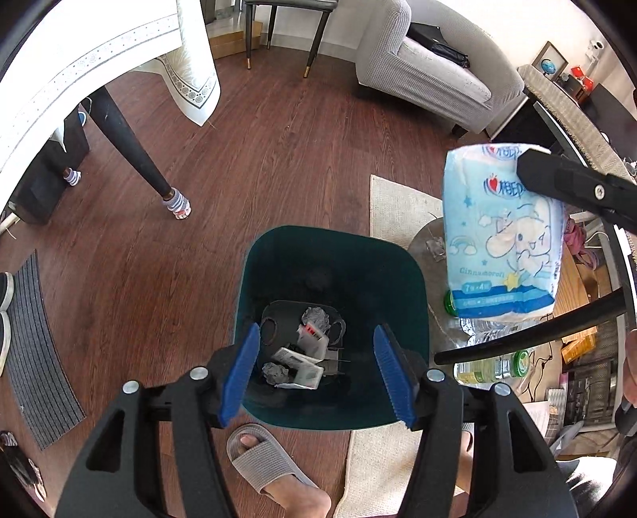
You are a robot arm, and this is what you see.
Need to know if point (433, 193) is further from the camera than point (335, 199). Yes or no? yes
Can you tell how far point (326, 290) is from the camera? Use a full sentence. The picture puts point (326, 290) at a depth of 47.2 centimetres.
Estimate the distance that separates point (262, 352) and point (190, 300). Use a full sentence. Going straight from point (262, 352) to point (190, 300) covers 19.6 centimetres.
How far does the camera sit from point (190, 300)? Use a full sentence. The picture puts point (190, 300) at a depth of 48.6 centimetres.
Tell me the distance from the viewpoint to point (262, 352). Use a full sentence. Measured from the camera, point (262, 352) is 47.4 centimetres away.
